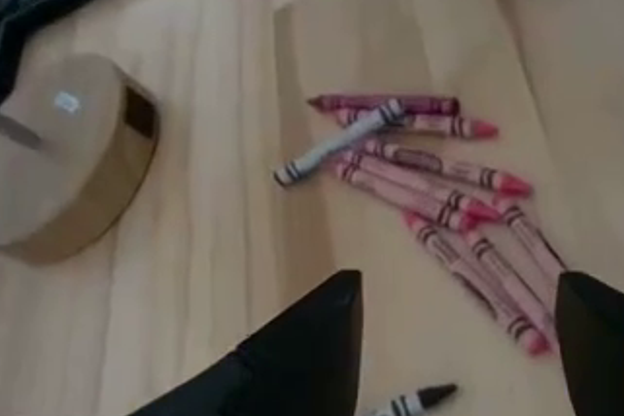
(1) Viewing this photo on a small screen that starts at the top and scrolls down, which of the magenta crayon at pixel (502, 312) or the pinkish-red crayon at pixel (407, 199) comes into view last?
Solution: the magenta crayon
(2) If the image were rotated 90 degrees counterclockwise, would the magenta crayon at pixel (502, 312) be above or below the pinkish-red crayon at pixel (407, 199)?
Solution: above
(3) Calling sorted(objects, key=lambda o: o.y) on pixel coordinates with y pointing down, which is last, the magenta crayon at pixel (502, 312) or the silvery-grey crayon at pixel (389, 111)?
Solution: the magenta crayon
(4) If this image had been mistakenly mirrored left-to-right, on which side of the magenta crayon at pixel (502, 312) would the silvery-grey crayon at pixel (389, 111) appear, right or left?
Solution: right
